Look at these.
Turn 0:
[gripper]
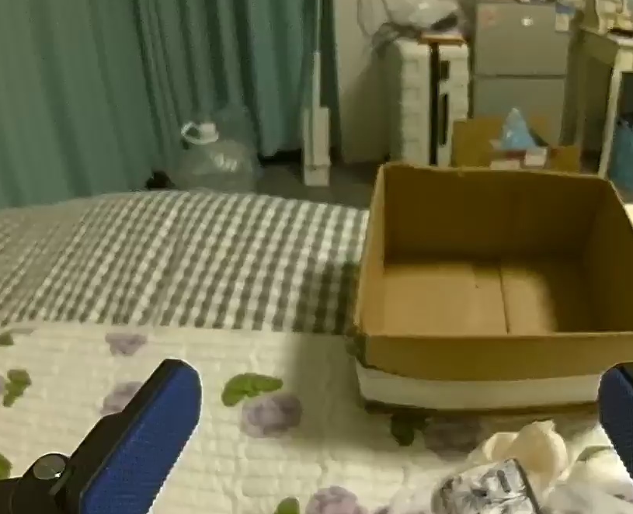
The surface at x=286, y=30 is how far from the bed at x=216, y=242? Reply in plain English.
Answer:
Around 1745 mm.
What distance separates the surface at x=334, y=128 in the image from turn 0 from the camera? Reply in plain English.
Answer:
Its depth is about 2154 mm.
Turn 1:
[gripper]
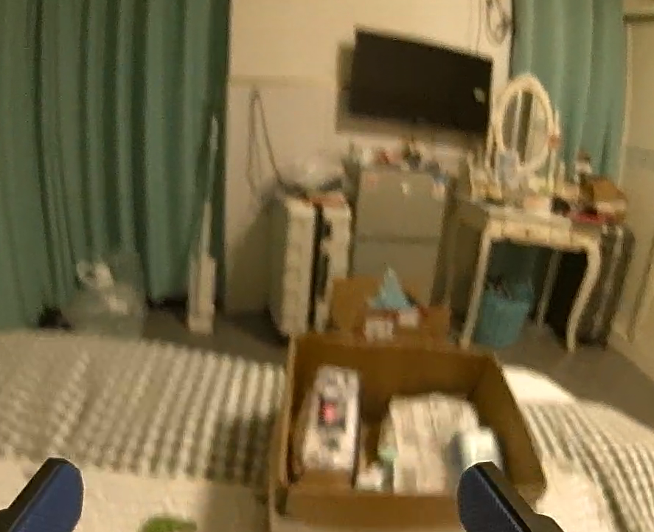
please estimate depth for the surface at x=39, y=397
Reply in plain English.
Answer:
That's 420 mm.
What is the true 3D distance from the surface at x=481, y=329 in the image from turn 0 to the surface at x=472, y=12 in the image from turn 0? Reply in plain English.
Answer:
Estimated: 1511 mm.
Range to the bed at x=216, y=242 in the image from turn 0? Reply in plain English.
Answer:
That's 510 mm.
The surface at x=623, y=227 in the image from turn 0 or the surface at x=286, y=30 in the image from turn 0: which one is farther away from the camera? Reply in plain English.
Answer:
It's the surface at x=286, y=30 in the image from turn 0.
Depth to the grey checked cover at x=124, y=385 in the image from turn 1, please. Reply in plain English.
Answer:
Looks like 462 mm.
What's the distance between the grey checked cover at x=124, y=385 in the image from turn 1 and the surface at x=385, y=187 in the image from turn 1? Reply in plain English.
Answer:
Around 1501 mm.
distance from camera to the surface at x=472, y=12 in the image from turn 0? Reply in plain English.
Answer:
Around 1504 mm.
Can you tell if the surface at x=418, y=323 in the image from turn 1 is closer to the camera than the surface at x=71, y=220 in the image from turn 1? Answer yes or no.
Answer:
yes
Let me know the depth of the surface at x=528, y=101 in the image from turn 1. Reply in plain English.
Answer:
Roughly 2144 mm from the viewpoint.
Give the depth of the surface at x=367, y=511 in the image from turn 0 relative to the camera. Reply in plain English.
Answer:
About 292 mm.
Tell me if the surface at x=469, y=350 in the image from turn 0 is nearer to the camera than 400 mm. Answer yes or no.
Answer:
yes
